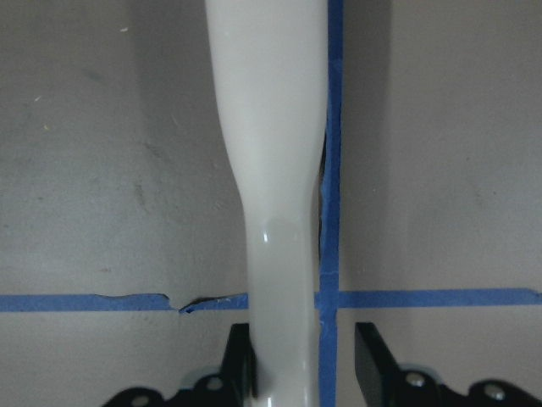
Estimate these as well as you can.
Query: For my depth test, please say which of point (345,185) and point (165,376) is the farther object.
Result: point (165,376)
Query: For my depth test, please say which of point (365,366) and point (495,19) is the farther object.
Result: point (495,19)
Query: Quick one: depth of point (140,136)?
Result: 18.5 centimetres
